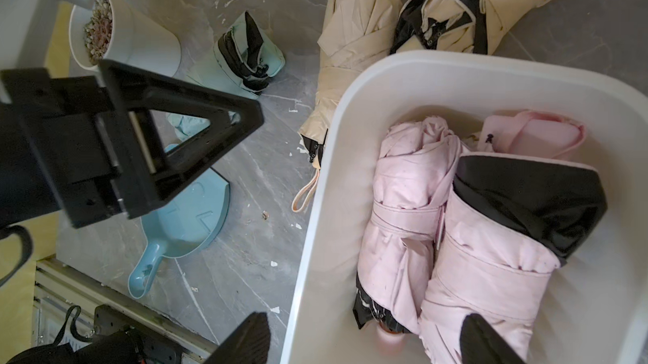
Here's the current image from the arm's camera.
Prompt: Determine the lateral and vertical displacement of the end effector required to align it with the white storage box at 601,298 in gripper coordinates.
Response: Right 0.117 m, down 0.022 m.

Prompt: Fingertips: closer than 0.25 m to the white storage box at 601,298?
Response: Yes.

